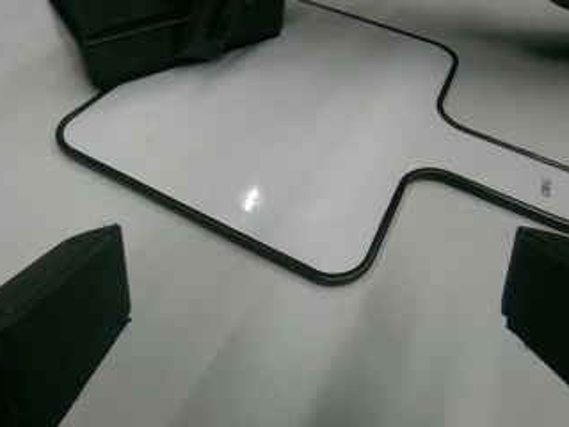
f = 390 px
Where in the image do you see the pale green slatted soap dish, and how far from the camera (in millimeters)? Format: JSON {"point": null, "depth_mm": null}
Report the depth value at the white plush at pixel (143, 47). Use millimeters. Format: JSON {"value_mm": null}
Camera-to-board at pixel (287, 152) range (millimeters)? Format: JSON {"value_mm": 193}
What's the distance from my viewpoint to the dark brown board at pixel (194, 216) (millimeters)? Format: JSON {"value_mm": null}
Give the pixel coordinates of a dark block. Format: JSON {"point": [162, 31]}
Who is nearer to the camera, pixel (36, 194) or pixel (240, 344)? Format: JSON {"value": "pixel (240, 344)"}
